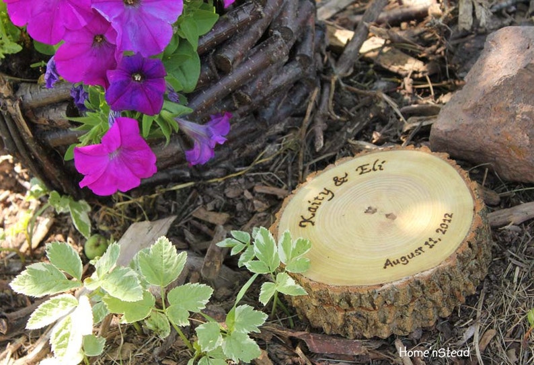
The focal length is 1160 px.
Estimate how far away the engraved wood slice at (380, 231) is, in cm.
103.1
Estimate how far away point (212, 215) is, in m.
1.19
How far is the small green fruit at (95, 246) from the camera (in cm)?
117.3
